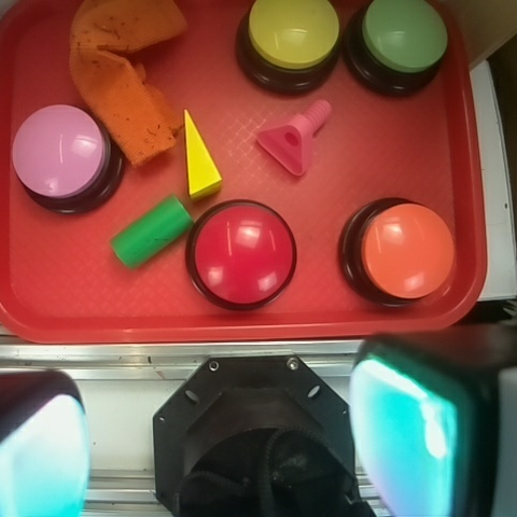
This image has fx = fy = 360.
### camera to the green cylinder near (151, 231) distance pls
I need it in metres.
0.26 metres.

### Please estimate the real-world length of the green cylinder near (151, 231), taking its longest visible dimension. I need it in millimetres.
61 millimetres.

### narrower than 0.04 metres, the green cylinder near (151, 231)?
Yes.

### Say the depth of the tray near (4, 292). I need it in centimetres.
28 centimetres.

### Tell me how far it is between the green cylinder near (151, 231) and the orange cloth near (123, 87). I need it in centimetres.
11 centimetres.

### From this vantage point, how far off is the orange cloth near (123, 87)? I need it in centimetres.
26 centimetres.

